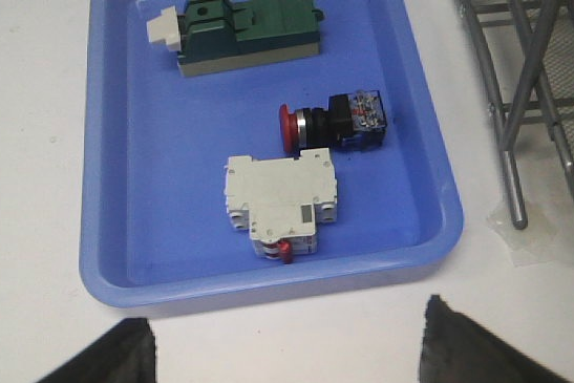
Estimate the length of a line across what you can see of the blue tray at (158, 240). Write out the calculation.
Actual size ~ 26.3 cm
Edge pixels: (85, 153), (445, 153)
Apparent size = 445 - 85 = 360 px
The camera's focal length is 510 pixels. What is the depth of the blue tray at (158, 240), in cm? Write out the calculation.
Distance = focal length * actual size / apparent size = 510 * 26.3 / 360 = 37.3 cm
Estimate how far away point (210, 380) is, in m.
0.341
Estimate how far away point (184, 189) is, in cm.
39.8
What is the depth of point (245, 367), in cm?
34.3
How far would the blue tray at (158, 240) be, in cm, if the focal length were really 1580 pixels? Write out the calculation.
Distance = focal length * actual size / apparent size = 1580 * 26.3 / 360 = 115.4 cm
